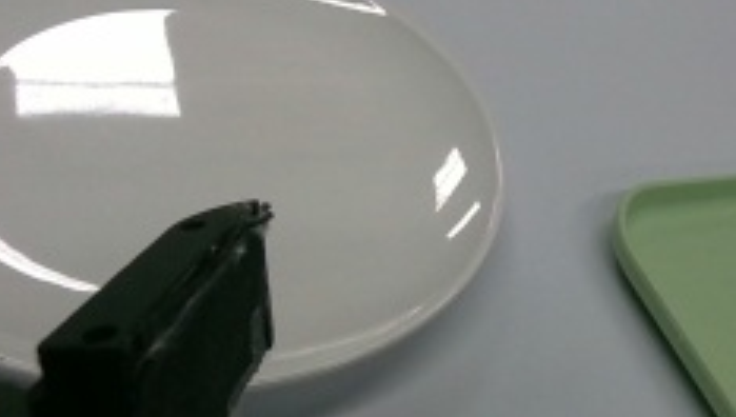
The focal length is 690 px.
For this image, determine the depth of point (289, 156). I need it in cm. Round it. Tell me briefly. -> Maybe 25 cm.
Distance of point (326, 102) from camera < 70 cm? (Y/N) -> Y
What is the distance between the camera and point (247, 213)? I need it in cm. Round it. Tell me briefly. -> 9 cm, roughly.
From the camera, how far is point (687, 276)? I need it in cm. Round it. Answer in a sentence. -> I'd say 25 cm.
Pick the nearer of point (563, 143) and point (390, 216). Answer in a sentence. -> I'd say point (390, 216).
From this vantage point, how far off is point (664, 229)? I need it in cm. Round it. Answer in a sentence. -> I'd say 27 cm.
